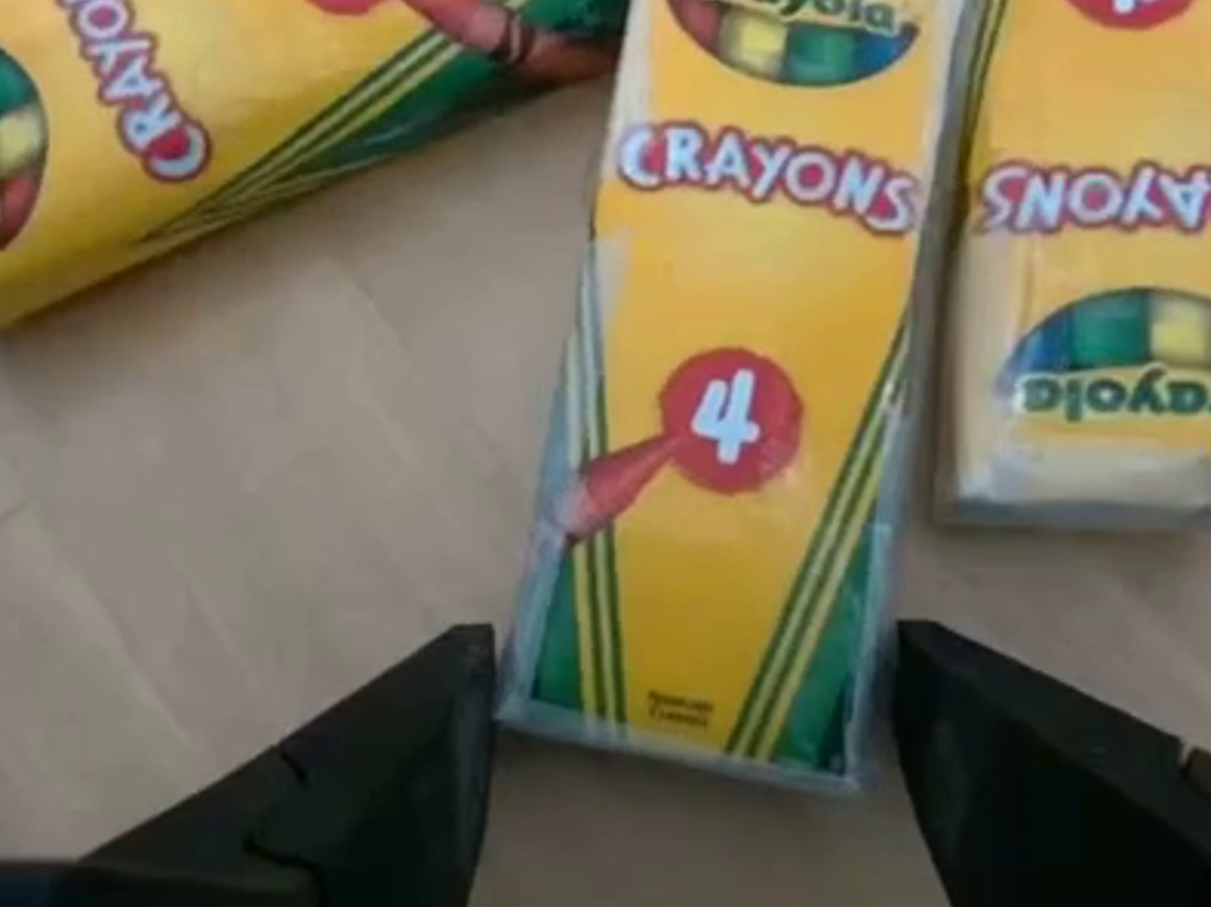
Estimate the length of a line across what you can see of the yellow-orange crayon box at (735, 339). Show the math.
Real span: about 3.3 cm
Edges: (579, 310), (908, 372)
Span in pixels = sqrt((908 - 579)^2 + (372 - 310)^2) = 335 px
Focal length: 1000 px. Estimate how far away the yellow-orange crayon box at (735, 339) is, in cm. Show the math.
Depth = focal length * real span / span in pixels = 1000 * 3.3 / 335 = 9.9 cm
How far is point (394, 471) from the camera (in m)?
0.113
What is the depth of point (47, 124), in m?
0.107
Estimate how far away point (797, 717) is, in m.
0.093
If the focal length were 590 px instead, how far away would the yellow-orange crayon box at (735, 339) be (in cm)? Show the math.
Depth = focal length * real span / span in pixels = 590 * 3.3 / 335 = 5.8 cm
